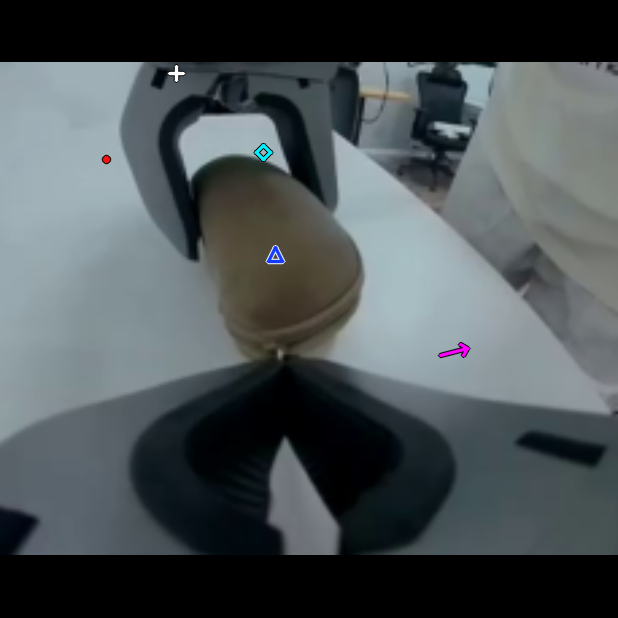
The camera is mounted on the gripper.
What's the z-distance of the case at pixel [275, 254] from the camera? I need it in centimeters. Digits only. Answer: 10.6
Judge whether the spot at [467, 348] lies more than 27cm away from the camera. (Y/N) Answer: N
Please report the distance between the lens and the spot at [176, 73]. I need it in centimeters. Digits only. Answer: 8.5
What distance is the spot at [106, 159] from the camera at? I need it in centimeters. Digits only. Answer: 27.1
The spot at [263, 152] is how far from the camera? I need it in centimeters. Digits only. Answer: 32.2
